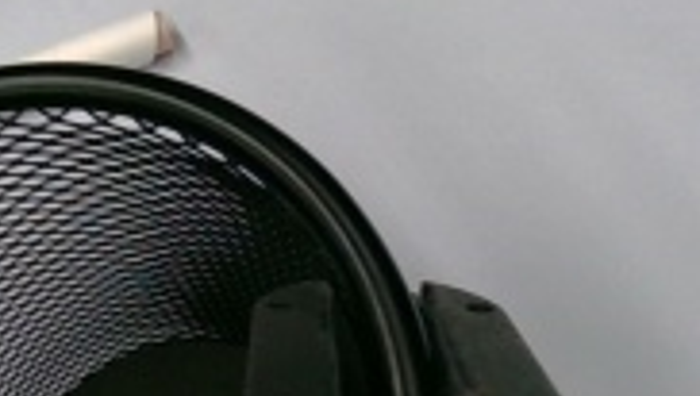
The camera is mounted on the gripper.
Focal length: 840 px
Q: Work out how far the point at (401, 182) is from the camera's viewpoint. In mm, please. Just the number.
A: 201
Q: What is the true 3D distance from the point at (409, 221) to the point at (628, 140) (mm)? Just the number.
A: 55
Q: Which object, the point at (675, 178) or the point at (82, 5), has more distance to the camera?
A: point at (82, 5)
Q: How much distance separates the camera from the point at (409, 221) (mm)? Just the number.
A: 196
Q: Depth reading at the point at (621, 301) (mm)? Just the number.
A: 186
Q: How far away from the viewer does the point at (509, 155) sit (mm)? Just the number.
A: 203
